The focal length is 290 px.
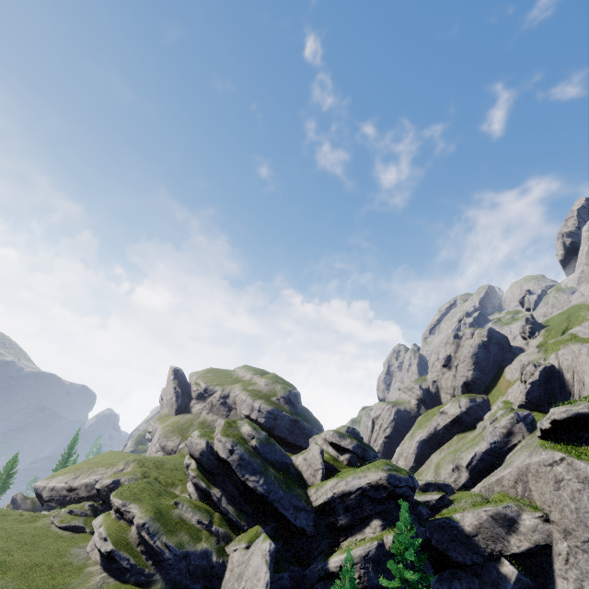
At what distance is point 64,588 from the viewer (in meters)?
24.7

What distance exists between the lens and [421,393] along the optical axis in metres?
75.9

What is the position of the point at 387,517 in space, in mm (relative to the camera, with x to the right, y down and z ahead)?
(9694, 23161, 30562)

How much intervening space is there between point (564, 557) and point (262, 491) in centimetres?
2931

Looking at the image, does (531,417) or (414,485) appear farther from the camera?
(531,417)

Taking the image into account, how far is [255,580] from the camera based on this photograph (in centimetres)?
2462

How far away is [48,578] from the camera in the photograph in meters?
25.3

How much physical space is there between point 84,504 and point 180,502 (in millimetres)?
15200

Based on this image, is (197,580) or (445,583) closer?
(197,580)

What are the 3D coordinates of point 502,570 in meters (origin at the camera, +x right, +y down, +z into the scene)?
(20.56, 27.30, 29.17)

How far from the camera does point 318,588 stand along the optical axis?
29250mm

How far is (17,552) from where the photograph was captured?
89.5 ft

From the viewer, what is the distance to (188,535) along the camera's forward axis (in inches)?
1187

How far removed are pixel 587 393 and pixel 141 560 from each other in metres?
67.8

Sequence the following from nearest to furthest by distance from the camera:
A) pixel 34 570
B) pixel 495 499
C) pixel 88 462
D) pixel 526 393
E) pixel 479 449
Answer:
pixel 34 570 → pixel 495 499 → pixel 479 449 → pixel 88 462 → pixel 526 393

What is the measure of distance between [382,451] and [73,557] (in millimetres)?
58346

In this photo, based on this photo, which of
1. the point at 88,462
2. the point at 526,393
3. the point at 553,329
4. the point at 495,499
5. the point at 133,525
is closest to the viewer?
the point at 133,525

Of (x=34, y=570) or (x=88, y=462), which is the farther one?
(x=88, y=462)

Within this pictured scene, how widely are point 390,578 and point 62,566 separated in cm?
3043

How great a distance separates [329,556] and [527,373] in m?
49.1

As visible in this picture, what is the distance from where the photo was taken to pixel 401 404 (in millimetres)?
74625

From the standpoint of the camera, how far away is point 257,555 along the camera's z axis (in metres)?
26.5

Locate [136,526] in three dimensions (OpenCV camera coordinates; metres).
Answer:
(-15.84, 23.33, 29.56)
